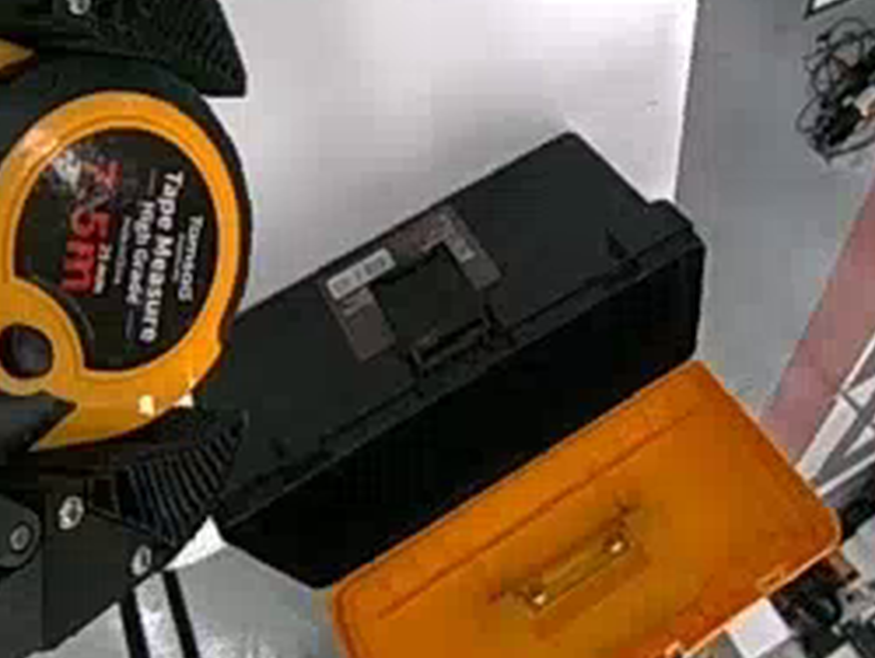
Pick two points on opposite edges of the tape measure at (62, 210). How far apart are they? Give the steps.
Physical size ≈ 6.9 cm
Opposite edges: (47, 58), (86, 441)
Apparent size = sqrt((86 - 47)^2 + (441 - 58)^2) = 385 px
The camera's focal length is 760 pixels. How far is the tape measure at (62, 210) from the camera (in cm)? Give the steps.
Depth = focal length * physical size / apparent size = 760 * 6.9 / 385 = 13.6 cm
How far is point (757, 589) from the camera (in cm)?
53.2
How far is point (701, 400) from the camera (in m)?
0.634
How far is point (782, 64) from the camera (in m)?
2.062
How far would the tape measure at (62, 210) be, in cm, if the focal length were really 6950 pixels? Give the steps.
Depth = focal length * physical size / apparent size = 6950 * 6.9 / 385 = 124.6 cm
